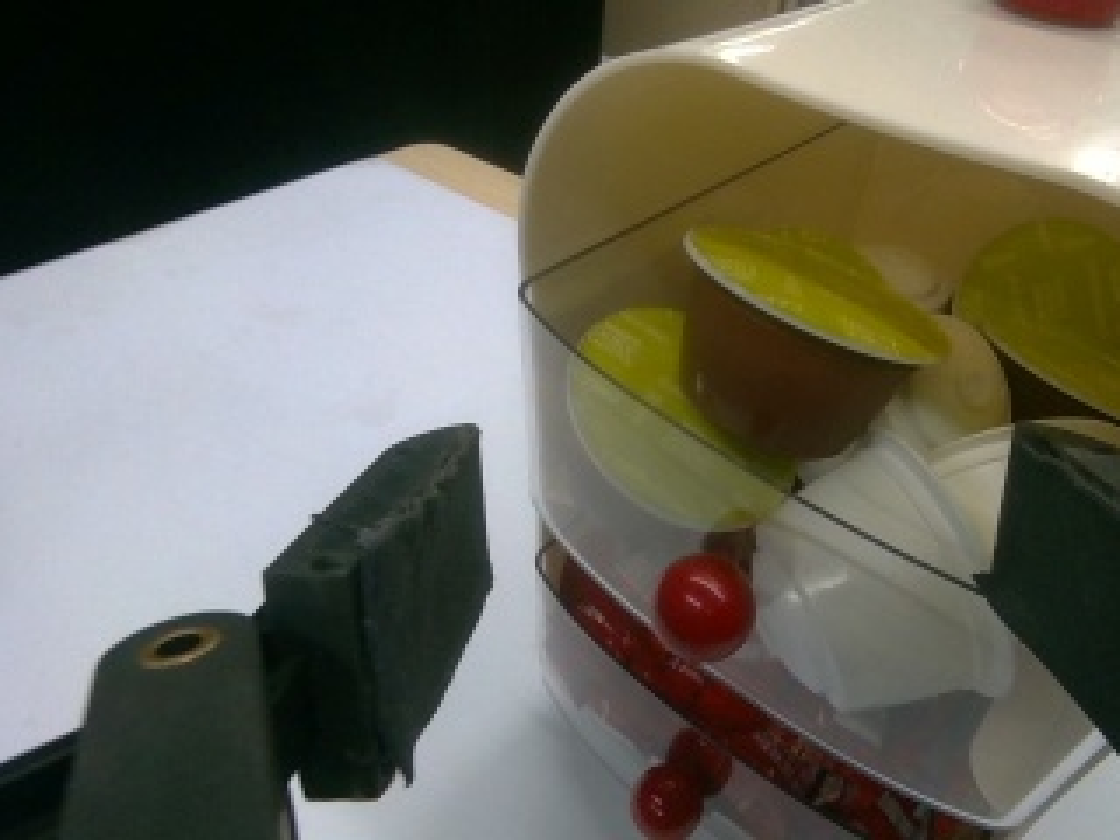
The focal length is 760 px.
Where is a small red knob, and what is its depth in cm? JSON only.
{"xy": [701, 607], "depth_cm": 13.1}
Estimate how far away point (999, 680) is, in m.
0.108
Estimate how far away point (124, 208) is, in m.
0.831
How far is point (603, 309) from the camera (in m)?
0.164
